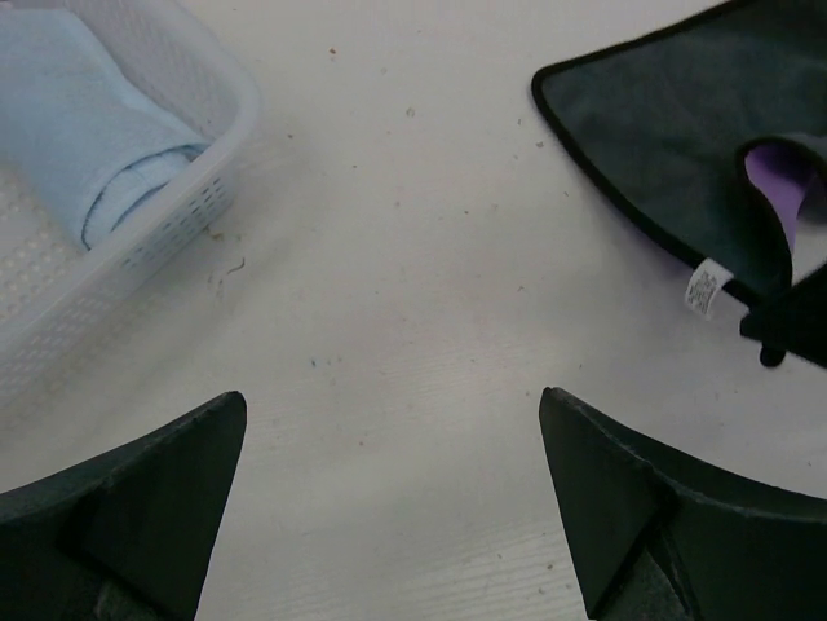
1. If this photo were printed and then turned round through a half circle, which side would the white basket at (x=58, y=290) be on, right or left?
Right
2. Suppose a sheet of paper hides the photo's right half. Would most of the light blue towel at (x=87, y=139) be hidden?
No
